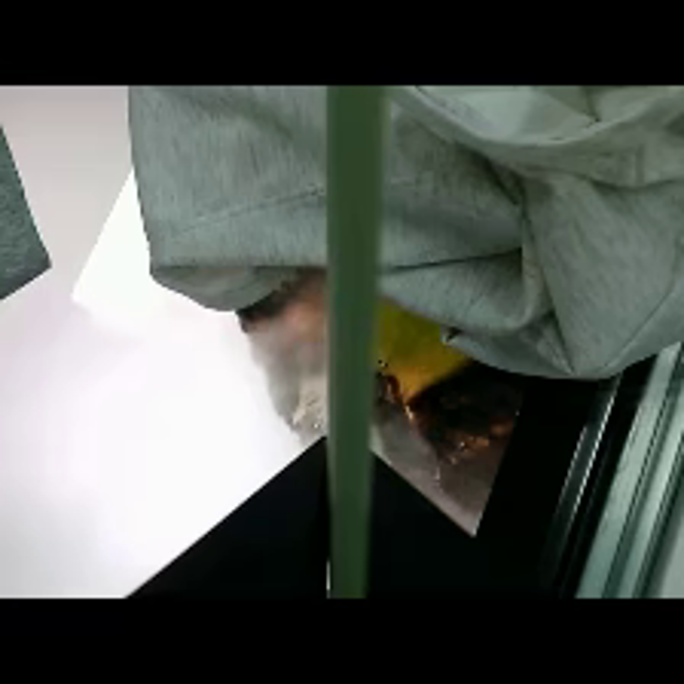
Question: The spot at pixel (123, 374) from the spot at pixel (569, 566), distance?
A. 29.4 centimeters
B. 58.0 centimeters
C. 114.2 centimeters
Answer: A.

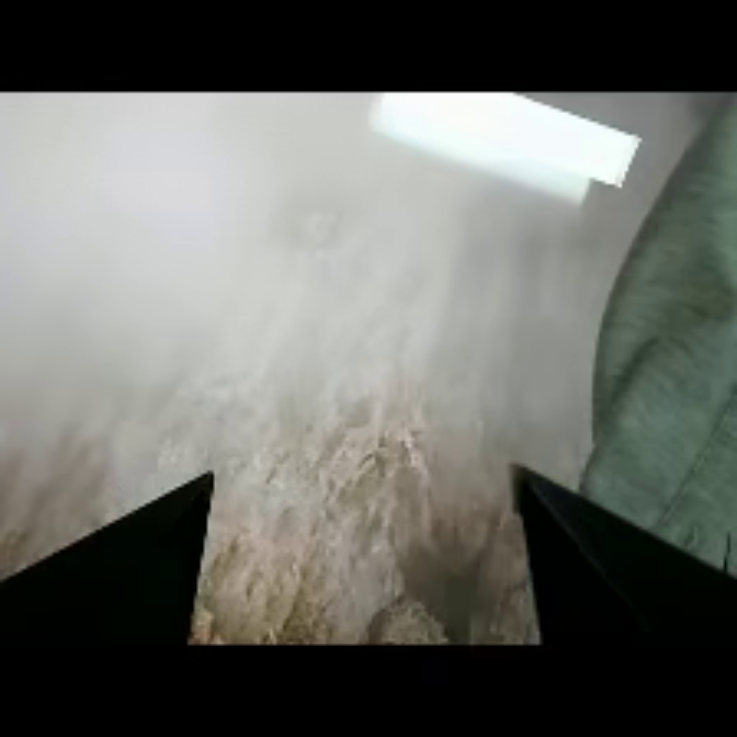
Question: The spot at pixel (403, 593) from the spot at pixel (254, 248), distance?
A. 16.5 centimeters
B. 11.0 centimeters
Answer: A.

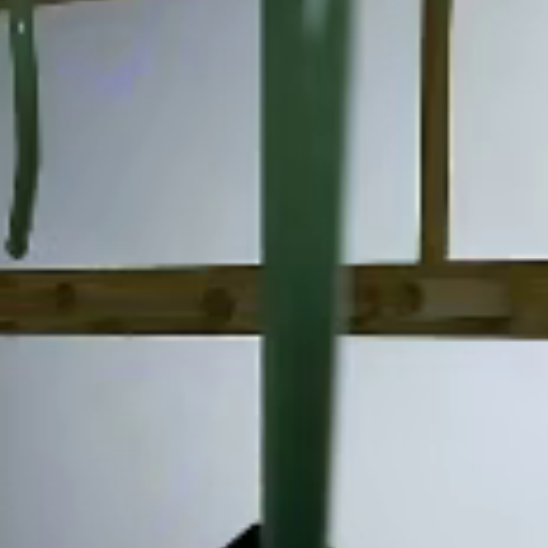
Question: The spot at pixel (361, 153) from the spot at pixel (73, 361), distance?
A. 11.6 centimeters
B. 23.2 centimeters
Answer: A.

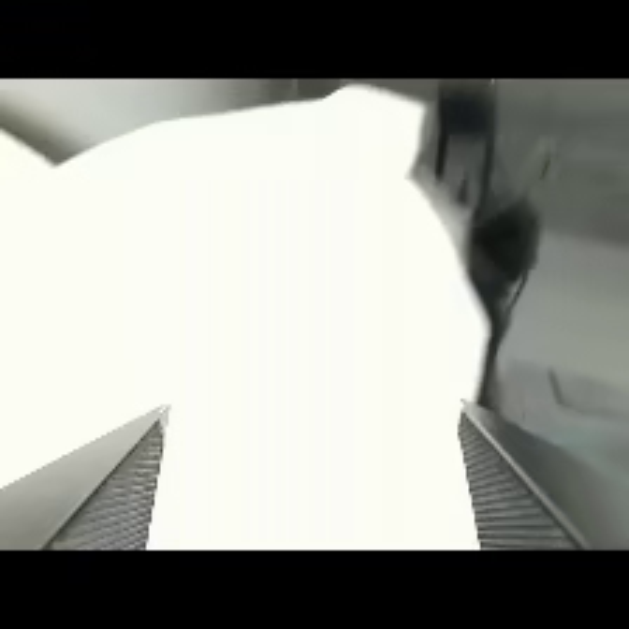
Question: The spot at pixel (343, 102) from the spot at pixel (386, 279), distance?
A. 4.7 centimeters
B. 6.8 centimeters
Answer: B.

